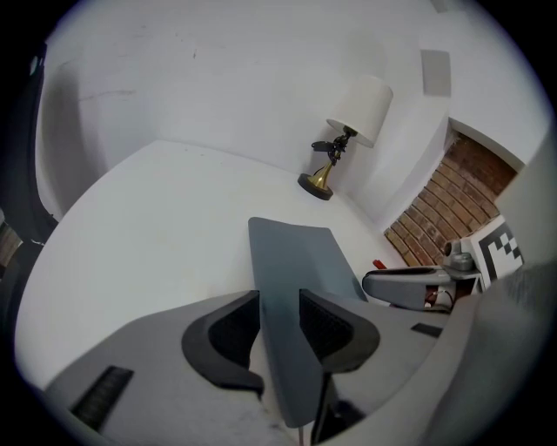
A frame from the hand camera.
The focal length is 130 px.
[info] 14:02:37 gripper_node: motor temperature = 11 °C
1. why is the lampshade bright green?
it isn't green, the lampshade is a white or cream colour.
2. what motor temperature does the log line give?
11 °c
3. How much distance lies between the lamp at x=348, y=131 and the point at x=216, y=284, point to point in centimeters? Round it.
47
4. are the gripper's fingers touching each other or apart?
they're apart, with a gap between them.
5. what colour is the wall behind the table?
the wall is white.
